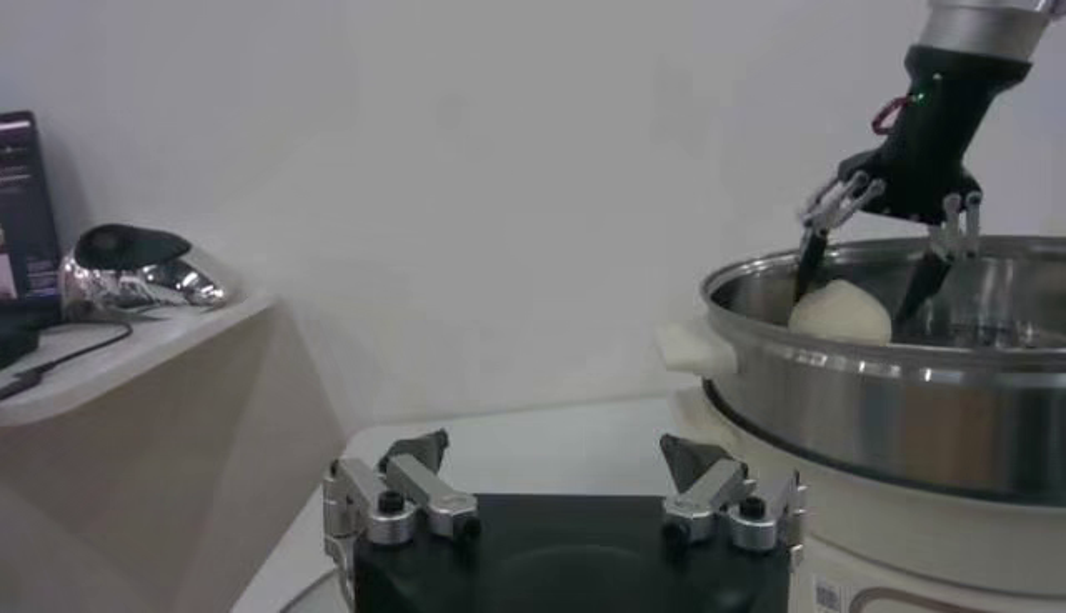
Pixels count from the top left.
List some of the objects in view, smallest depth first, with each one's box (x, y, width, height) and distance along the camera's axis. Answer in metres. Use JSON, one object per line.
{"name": "silver metal steamer pot", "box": [660, 237, 406, 269], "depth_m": 0.235}
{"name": "black cable", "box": [0, 321, 133, 79], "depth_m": 0.417}

